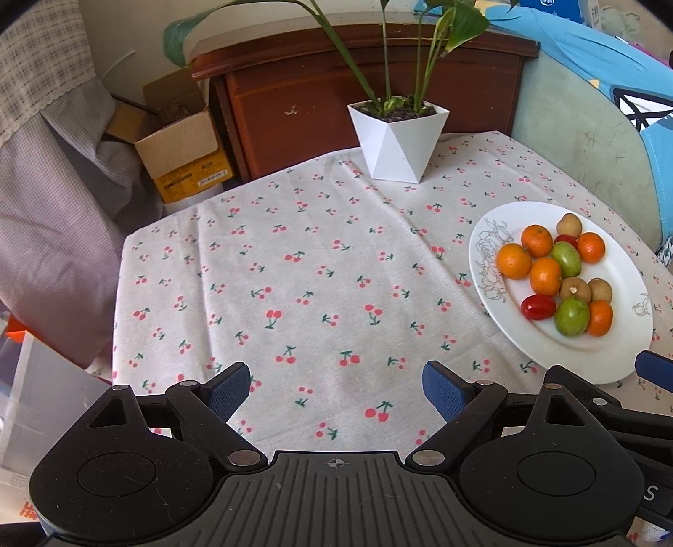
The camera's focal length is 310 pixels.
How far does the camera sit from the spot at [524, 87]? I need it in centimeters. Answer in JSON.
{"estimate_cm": 37.7}
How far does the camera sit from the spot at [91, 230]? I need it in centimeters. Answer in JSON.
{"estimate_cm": 34.0}
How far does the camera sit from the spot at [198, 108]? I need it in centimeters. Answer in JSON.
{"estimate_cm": 56.3}
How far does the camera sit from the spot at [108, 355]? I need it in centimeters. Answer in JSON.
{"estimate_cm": 46.0}
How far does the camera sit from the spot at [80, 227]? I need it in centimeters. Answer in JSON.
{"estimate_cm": 32.7}
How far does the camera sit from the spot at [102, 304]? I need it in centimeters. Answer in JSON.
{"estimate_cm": 41.3}
